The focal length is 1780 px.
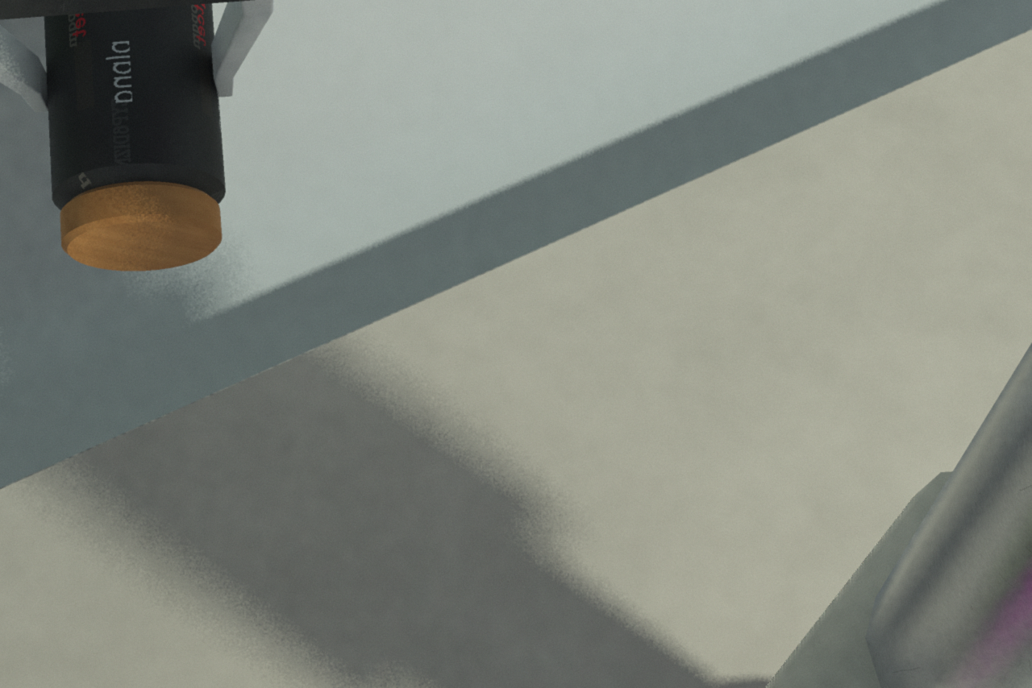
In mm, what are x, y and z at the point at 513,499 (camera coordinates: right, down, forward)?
(-1, 72, 830)

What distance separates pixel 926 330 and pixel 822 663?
38.0 cm

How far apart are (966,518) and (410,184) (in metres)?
0.553

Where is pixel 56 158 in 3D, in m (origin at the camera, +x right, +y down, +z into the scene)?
(-0.164, -0.066, 0.635)

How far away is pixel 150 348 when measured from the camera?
94.6cm

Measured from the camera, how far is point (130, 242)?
2.090 feet

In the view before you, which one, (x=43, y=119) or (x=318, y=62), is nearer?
(x=43, y=119)

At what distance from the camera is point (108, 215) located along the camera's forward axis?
618mm

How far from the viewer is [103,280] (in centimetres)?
88.5

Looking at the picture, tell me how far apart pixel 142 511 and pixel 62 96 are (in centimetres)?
25.1

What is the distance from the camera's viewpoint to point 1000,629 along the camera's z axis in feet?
1.451

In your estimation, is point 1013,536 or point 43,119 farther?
point 43,119

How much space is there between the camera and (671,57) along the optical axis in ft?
3.244

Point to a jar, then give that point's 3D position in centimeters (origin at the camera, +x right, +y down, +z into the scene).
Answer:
(135, 136), at (-13.3, -7.3, 62.3)

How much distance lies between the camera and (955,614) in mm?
460

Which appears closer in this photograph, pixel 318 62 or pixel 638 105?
pixel 318 62

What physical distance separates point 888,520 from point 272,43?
0.359 m

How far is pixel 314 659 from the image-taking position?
783 millimetres
